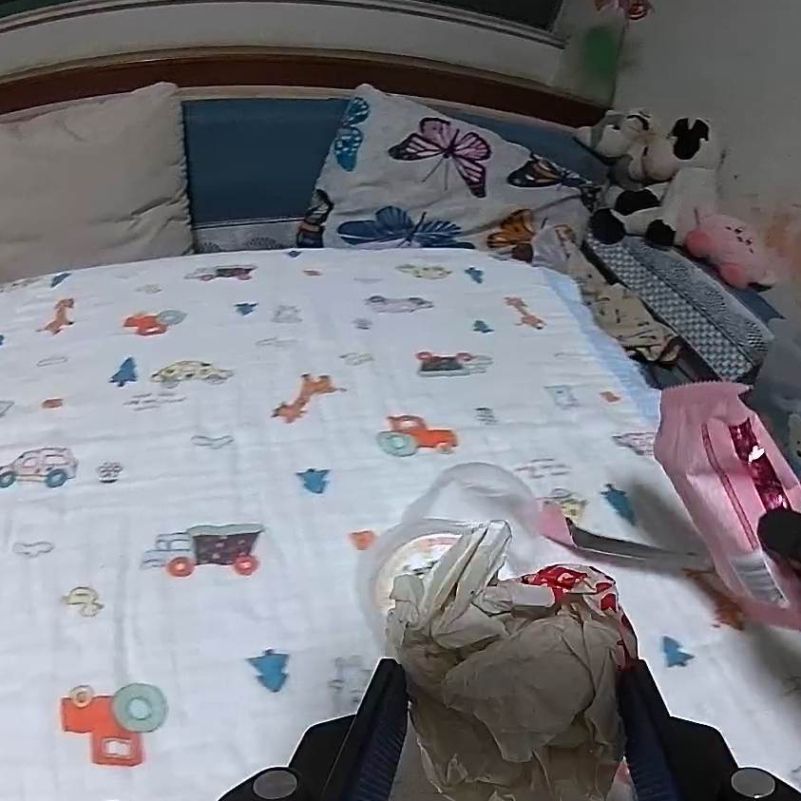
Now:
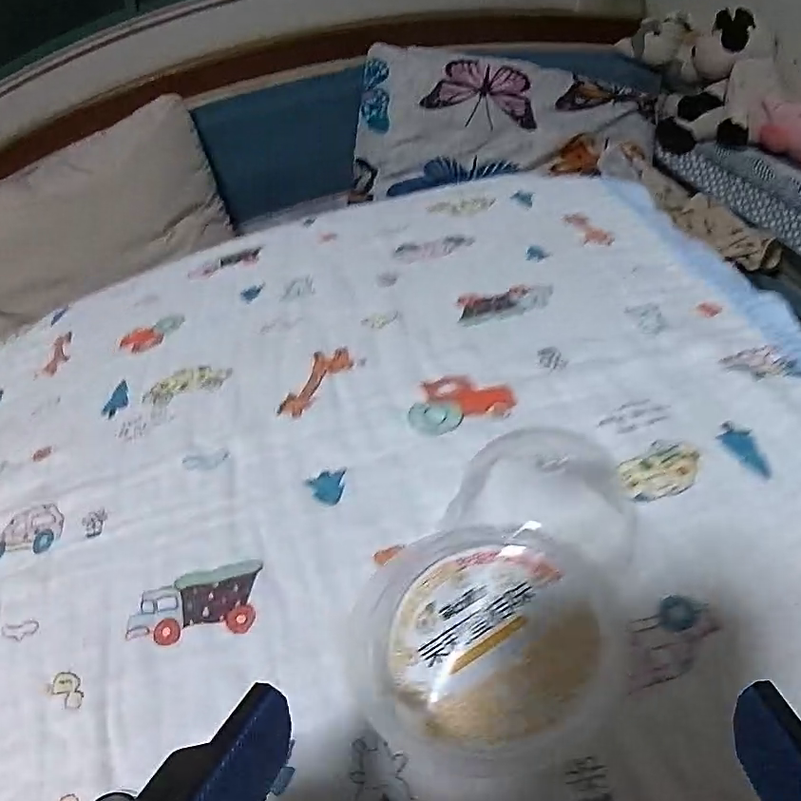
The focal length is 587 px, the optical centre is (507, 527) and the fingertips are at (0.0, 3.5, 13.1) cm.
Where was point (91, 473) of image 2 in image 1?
[104, 430]
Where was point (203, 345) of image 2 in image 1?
[205, 344]
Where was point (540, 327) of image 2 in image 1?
[480, 389]
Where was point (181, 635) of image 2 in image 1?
[193, 570]
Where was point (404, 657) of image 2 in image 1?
[384, 600]
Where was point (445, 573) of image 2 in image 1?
[417, 548]
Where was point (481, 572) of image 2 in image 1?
[444, 551]
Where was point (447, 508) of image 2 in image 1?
[405, 511]
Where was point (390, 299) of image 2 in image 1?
[364, 342]
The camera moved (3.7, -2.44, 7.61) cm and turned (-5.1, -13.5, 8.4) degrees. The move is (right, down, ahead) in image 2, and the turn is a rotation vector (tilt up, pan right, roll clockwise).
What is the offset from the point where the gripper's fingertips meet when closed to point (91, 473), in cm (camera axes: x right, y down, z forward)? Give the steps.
In image 1: (104, 430)
Lens distortion: large, but it mostly cancels out here
Corrected for the turn = (104, 430) rotated by (5.1, 13.5, -8.4) degrees = (266, 435)
Shift in x = 266 - 91 = 175 px
Pixels from centre = 266 - 507 = -241 px
Depth = (focal length * move right - pixels from centre * move ahead) / shift = (587 * 3.7 - (-241) * 7.61) / 175 = (2171.9 - (-1834.01)) / 175 = 4005.91 / 175 = 22.9 cm
Right of the camera: about -20.0 cm
Down from the camera: about -2.6 cm
From the fingertips = (right, down, depth) - fingertips = (-20.0, -2.6, 22.9) - (0.0, 3.5, 13.1) = (-20.0, -6.1, 9.8) cm
Between the fingers? no
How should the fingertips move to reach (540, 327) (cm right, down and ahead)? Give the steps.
In image 1: (480, 389)
Lens distortion: small
Corrected for the turn = (480, 389) rotated by (5.1, 13.5, -8.4) degrees = (595, 326)
Shift in x = 595 - 540 = 55 px
Pixels from centre = 595 - 507 = 88 px
Depth = (focal length * move right - pixels from centre * move ahead) / shift = (587 * 3.7 - 88 * 7.61) / 55 = (2171.9 - 669.68) / 55 = 1502.22 / 55 = 27.3 cm
Right of the camera: about 1.6 cm
Down from the camera: about -9.7 cm
From the fingertips = (right, down, depth) - fingertips = (1.6, -9.7, 27.3) - (0.0, 3.5, 13.1) = (1.6, -13.2, 14.2) cm
Between the fingers? no
